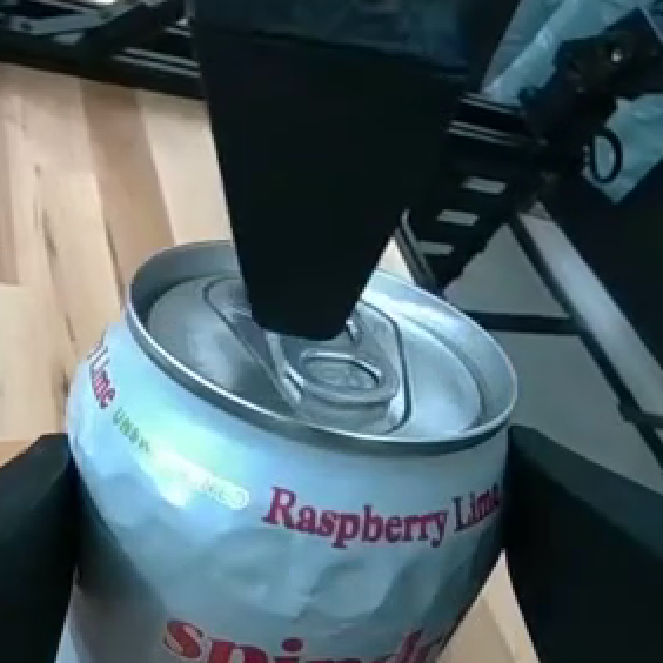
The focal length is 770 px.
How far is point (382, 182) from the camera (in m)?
0.083
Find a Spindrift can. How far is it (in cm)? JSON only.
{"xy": [295, 459], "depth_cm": 8.5}
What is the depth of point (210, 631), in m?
0.089
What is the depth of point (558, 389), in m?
1.756
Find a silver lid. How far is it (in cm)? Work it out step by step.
Pixel: (405, 386)
Opposite edges: (130, 314), (515, 390)
Apparent span = √((515 - 130)² + (390 - 314)²) = 392 px
Actual span ≈ 5.1 cm
Distance = focal length · actual span / apparent span = 770 · 5.1 / 392 = 10.0 cm
